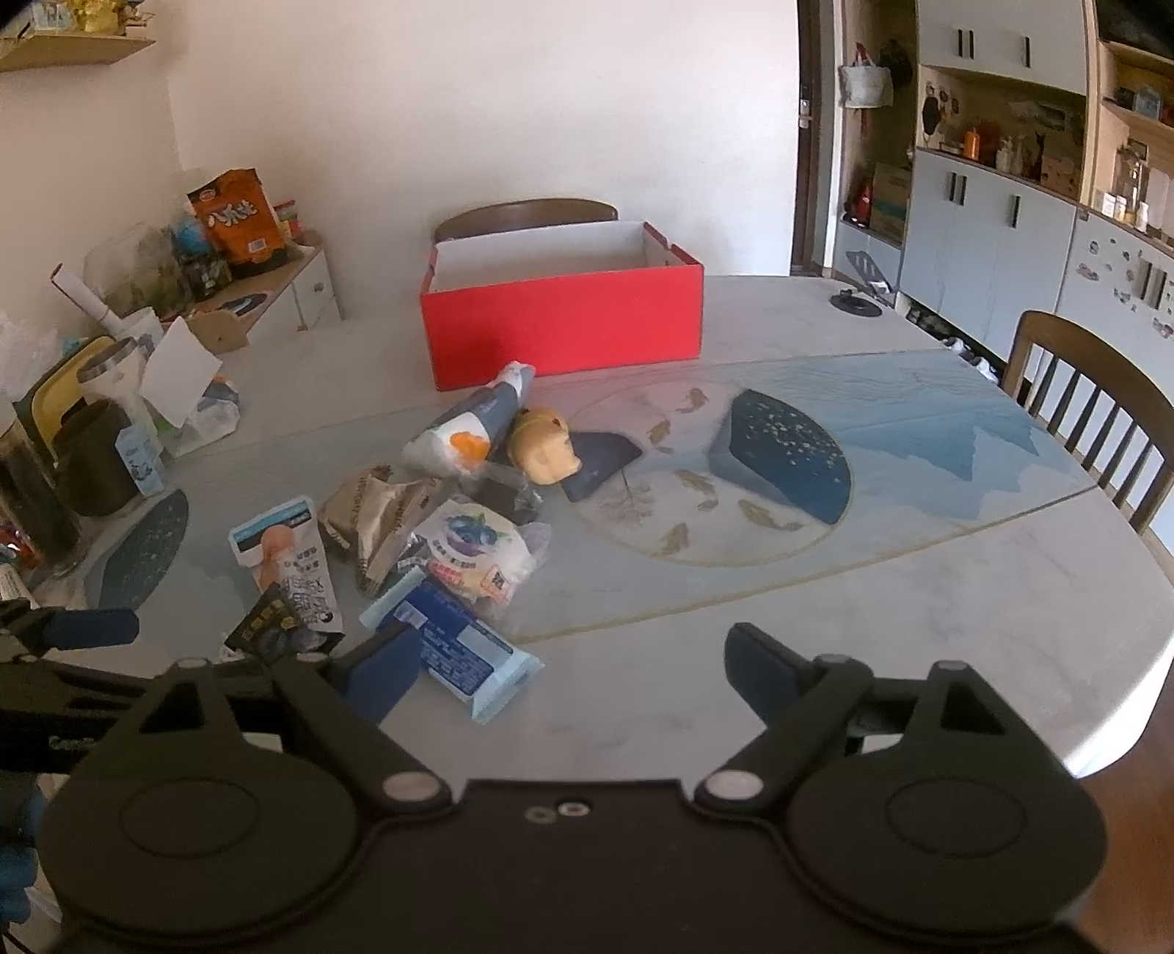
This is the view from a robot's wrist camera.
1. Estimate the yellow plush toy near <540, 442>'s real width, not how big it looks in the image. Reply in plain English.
About 1.7 inches across.
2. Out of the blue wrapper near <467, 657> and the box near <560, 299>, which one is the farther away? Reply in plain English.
The box is farther.
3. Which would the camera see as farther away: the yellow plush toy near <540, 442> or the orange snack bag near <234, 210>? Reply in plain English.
The orange snack bag is the more distant one.
